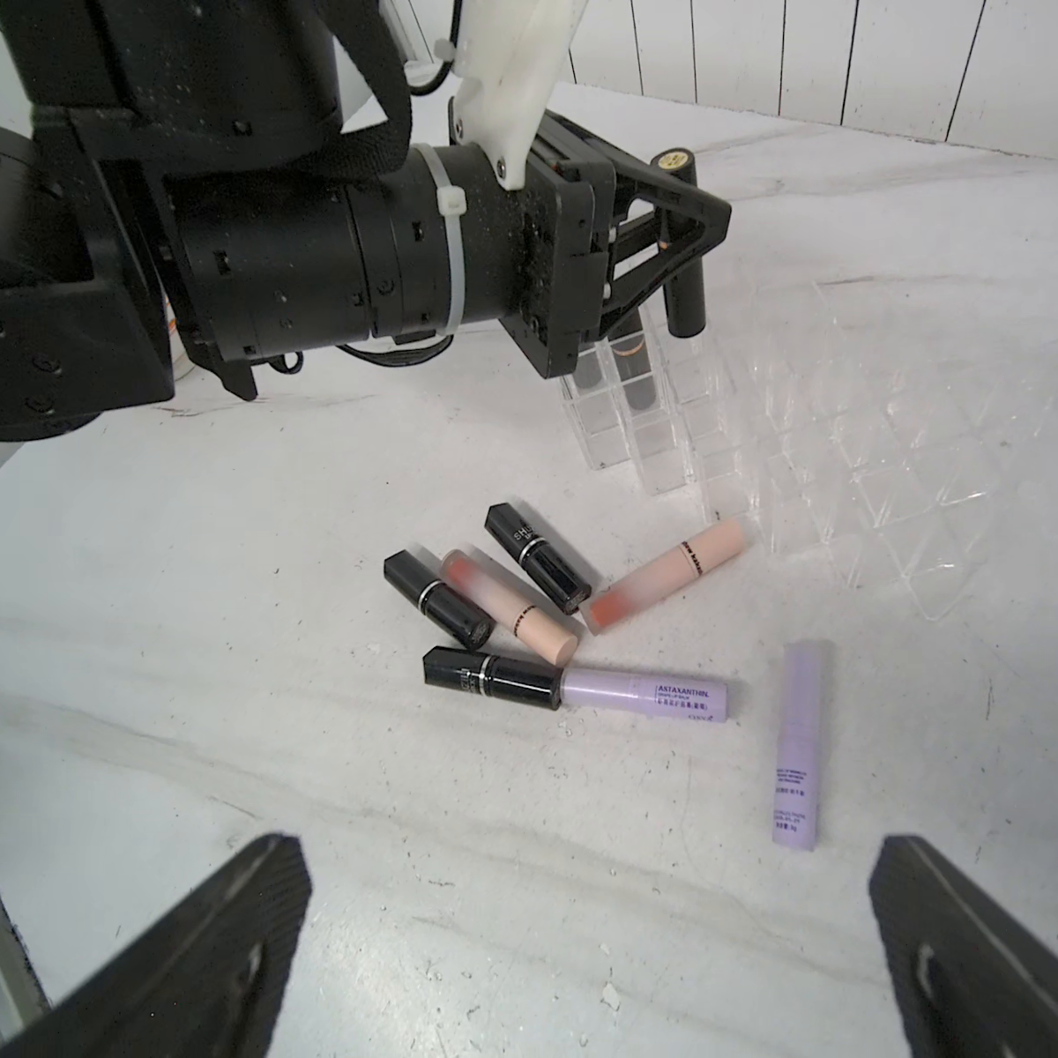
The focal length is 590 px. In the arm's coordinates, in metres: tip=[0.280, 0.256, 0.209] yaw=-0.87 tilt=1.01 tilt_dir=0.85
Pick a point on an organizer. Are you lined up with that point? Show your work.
Organizer: pixel (890, 478)
Spot straight below the gripper: (691, 892)
Error right in the image: about 0.121 m
Error up in the image: about 0.181 m
Image right, in the arm's axes = (cos(yaw), sin(yaw)) = (cos(-0.87), sin(-0.87)) = (0.645, -0.764)
Image up, in the arm's axes = (-sin(yaw), cos(yaw)) = (0.764, 0.645)
Move = error right * image right + error up * image up = 0.121 * (0.645, -0.764) + 0.181 * (0.764, 0.645) = (0.216, 0.024) m
New position = tip + move = (0.280, 0.256) + (0.216, 0.024) = (0.496, 0.280) m
Distance to move = sqrt(0.216^2 + 0.024^2) = 0.217 m
Lined up (within 0.02 m)? 0.217 >= 0.02, so no
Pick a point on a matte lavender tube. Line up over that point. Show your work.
Matte lavender tube: pixel (800, 743)
Spot straight below the gripper: (691, 892)
Error right in the image: about 0.054 m
Error up in the image: about 0.054 m
Image right, in the arm's axes = (cos(yaw), sin(yaw)) = (cos(-0.87), sin(-0.87)) = (0.645, -0.764)
Image up, in the arm's axes = (-sin(yaw), cos(yaw)) = (0.764, 0.645)
Move = error right * image right + error up * image up = 0.054 * (0.645, -0.764) + 0.054 * (0.764, 0.645) = (0.076, -0.006) m
New position = tip + move = (0.280, 0.256) + (0.076, -0.006) = (0.356, 0.250) m
Distance to move = sqrt(0.076^2 + (-0.006)^2) = 0.076 m
Lined up already (within 0.02 m)? 0.076 >= 0.02, so no
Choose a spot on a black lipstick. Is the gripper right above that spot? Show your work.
Black lipstick: pixel (683, 275)
Spot straight below the gripper: (691, 892)
Error right in the image: about 0.024 m
Error up in the image: about 0.199 m
Image right, in the arm's axes = (cos(yaw), sin(yaw)) = (cos(-0.87), sin(-0.87)) = (0.645, -0.764)
Image up, in the arm's axes = (-sin(yaw), cos(yaw)) = (0.764, 0.645)
Move = error right * image right + error up * image up = 0.024 * (0.645, -0.764) + 0.199 * (0.764, 0.645) = (0.168, 0.110) m
New position = tip + move = (0.280, 0.256) + (0.168, 0.110) = (0.448, 0.366) m
Distance to move = sqrt(0.168^2 + 0.110^2) = 0.201 m
Lined up (within 0.02 m)? 0.201 >= 0.02, so no
